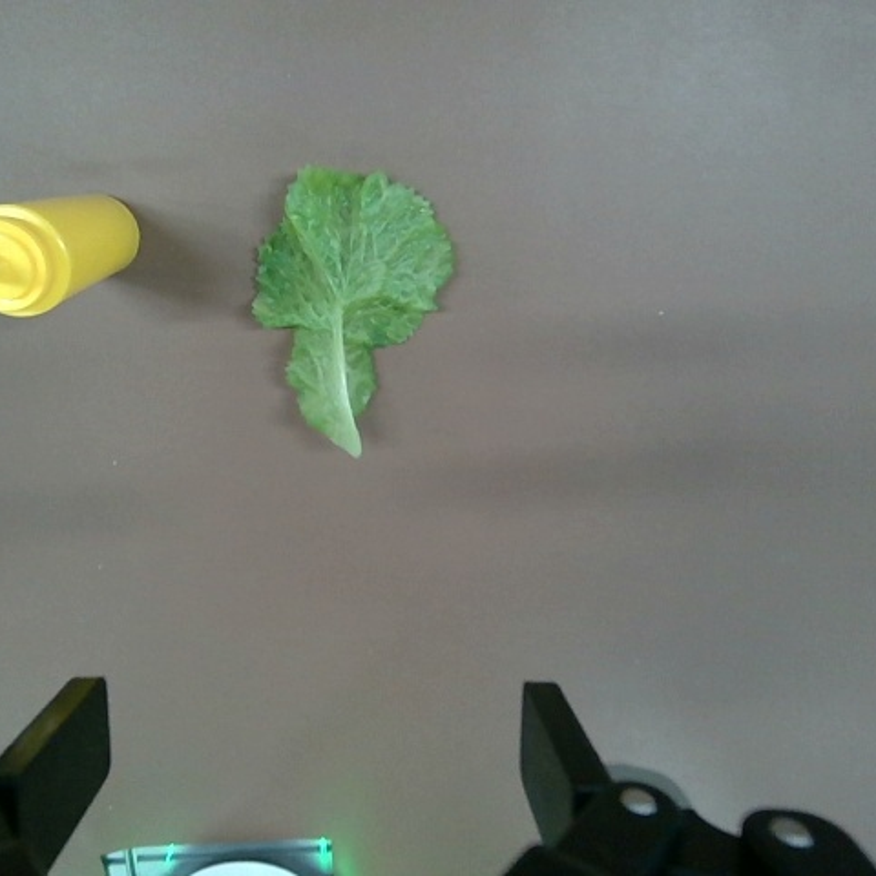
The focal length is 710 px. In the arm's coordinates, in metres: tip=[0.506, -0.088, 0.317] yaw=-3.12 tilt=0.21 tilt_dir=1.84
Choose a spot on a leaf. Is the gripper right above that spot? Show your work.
Leaf: at (349, 274)
Going straight down, the gripper lands at: (319, 387)
Offset right in the image ≈ 0.020 m
Offset up in the image ≈ 0.069 m
Image right, in the arm's axes = (cos(yaw), sin(yaw)) = (cos(-3.12), sin(-3.12)) = (-1.000, -0.022)
Image up, in the arm's axes = (-sin(yaw), cos(yaw)) = (0.022, -1.000)
Move = offset right × image right + offset up × image up = 0.020 × (-1.000, -0.022) + 0.069 × (0.022, -1.000) = (-0.018, -0.069) m
New position = tip + move = (0.506, -0.088) + (-0.018, -0.069) = (0.488, -0.157) m
Distance to move = √((-0.018)² + (-0.069)²) = 0.071 m
Lined up (within 0.02 m)? 0.071 ≥ 0.02, so no
